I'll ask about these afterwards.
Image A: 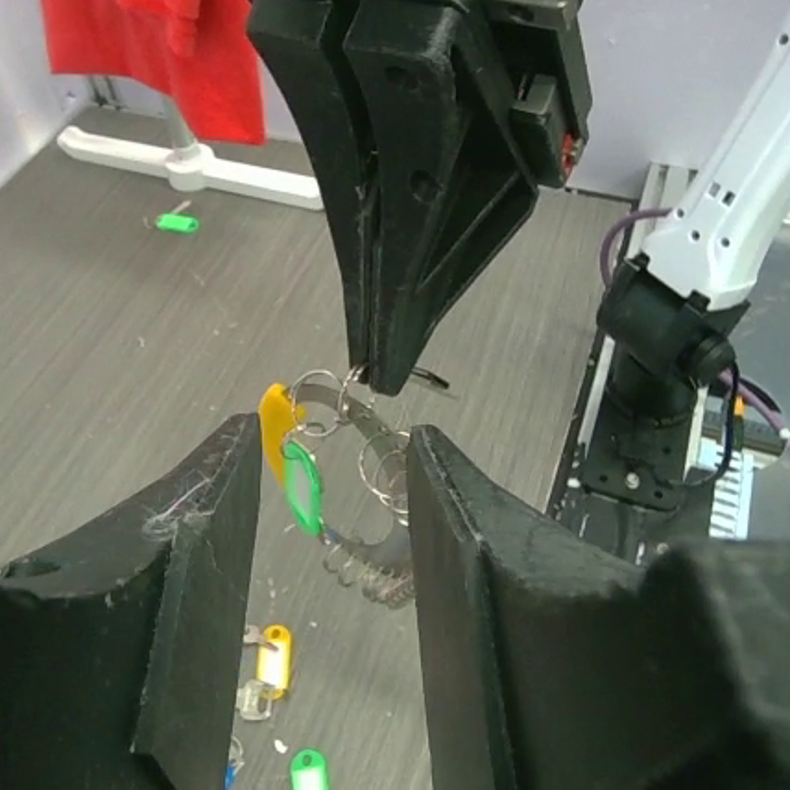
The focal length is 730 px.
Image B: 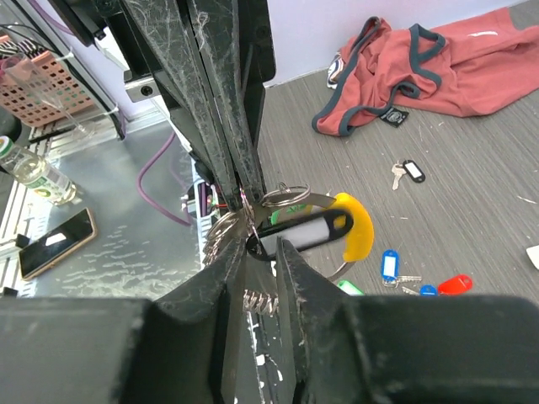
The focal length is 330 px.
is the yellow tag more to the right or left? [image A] Left
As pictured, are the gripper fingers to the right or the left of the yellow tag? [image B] Left
